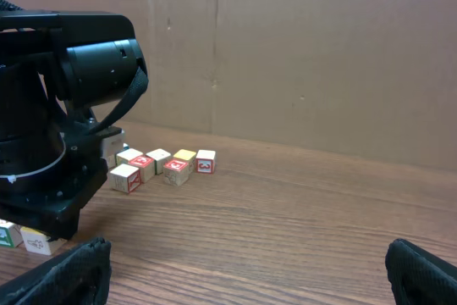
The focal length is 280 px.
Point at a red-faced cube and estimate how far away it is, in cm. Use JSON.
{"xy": [206, 157], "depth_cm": 47.2}
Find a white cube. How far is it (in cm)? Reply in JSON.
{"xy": [39, 246], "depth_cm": 29.2}
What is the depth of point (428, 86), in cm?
54.0
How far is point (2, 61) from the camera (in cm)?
17.0
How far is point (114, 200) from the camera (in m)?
0.388
